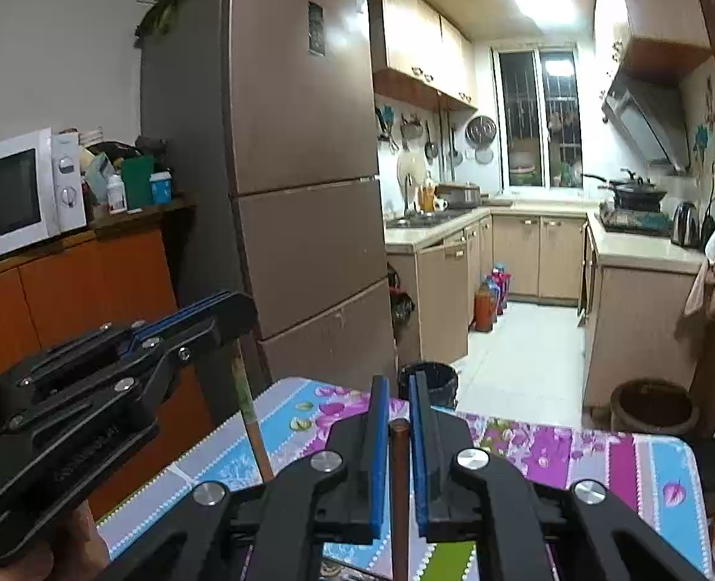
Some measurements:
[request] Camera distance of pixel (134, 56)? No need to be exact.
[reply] 99 centimeters or so.
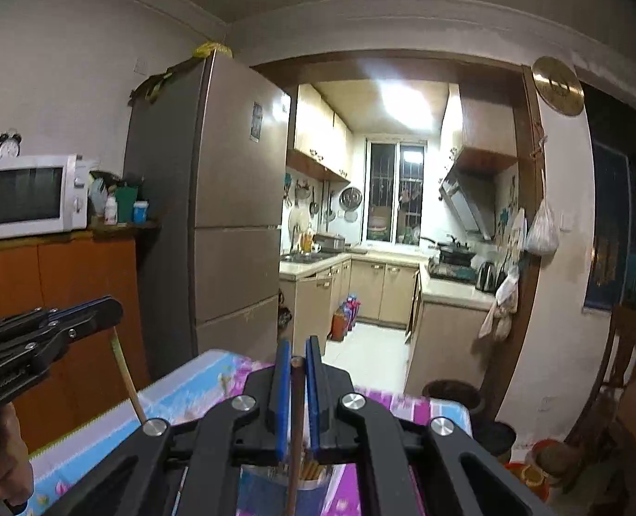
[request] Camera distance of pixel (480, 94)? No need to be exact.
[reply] 131 centimeters or so.
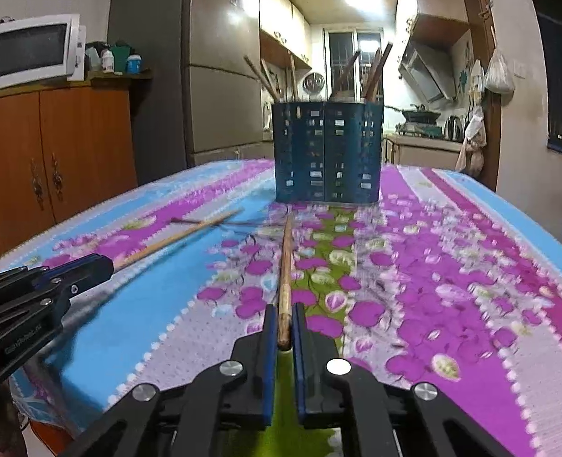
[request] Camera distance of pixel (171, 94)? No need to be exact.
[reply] 94 centimeters or so.
